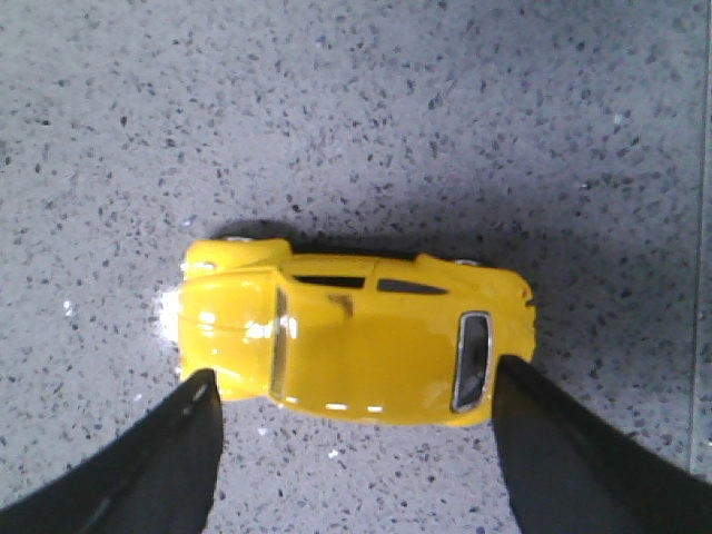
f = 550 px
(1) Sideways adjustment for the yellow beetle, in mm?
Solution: 6 mm left.
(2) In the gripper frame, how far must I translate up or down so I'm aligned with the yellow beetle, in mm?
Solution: 4 mm up.
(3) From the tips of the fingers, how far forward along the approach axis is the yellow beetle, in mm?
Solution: Around 23 mm.
